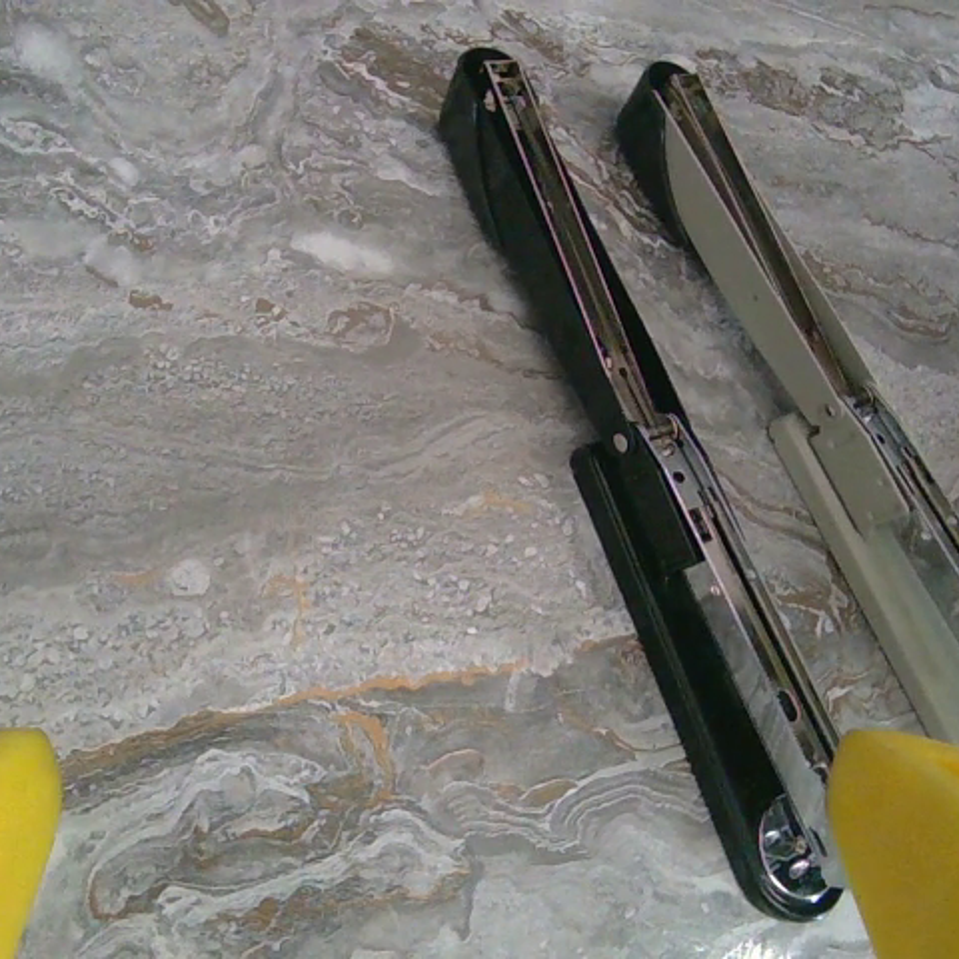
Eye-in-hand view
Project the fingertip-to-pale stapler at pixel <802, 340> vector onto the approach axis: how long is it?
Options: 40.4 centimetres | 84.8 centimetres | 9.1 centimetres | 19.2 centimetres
19.2 centimetres
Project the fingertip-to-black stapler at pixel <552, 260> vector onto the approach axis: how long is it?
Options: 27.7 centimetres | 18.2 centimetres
18.2 centimetres
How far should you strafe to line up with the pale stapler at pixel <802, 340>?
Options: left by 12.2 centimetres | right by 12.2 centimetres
right by 12.2 centimetres
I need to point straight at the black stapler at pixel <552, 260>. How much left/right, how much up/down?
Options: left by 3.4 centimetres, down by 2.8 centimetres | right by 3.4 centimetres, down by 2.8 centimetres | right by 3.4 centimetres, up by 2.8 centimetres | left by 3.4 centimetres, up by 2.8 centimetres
right by 3.4 centimetres, up by 2.8 centimetres
